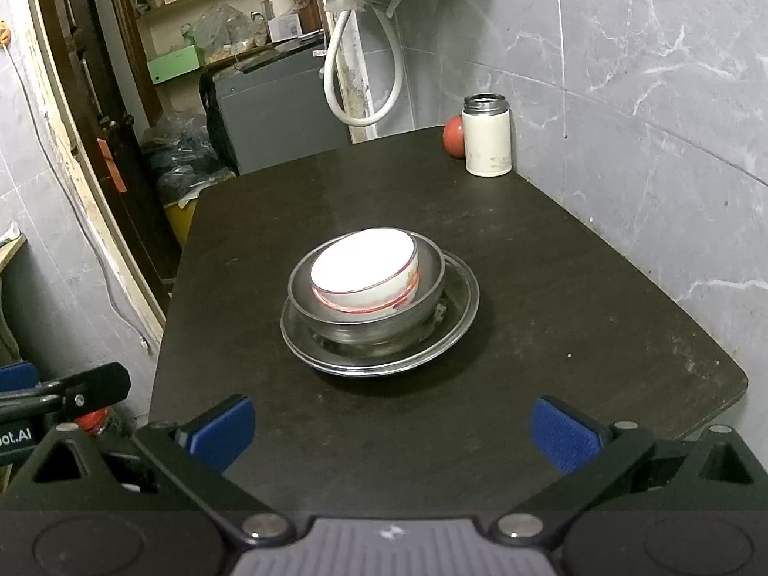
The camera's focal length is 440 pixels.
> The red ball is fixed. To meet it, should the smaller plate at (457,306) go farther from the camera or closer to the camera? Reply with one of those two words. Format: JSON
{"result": "farther"}
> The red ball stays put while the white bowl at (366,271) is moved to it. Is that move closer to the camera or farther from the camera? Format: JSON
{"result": "farther"}
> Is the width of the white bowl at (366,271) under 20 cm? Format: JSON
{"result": true}
